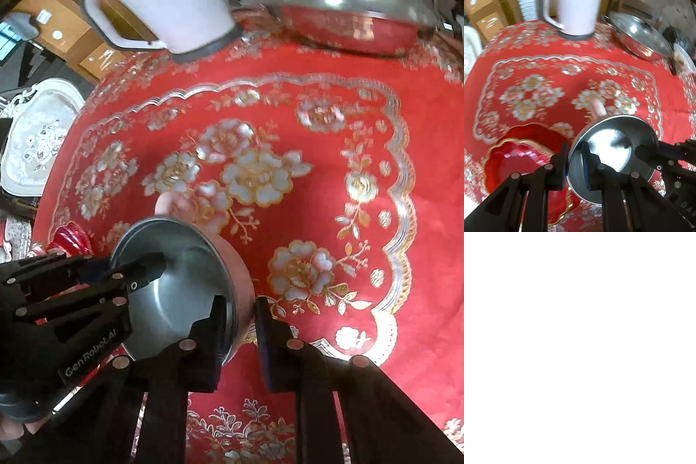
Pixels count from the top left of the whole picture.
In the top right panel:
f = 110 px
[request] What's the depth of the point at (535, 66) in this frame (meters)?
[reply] Approximately 0.274 m.
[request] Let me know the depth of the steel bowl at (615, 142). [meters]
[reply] Approximately 0.132 m.
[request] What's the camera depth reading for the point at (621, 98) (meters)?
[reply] Approximately 0.268 m.
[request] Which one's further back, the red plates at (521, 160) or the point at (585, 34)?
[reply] The point at (585, 34).
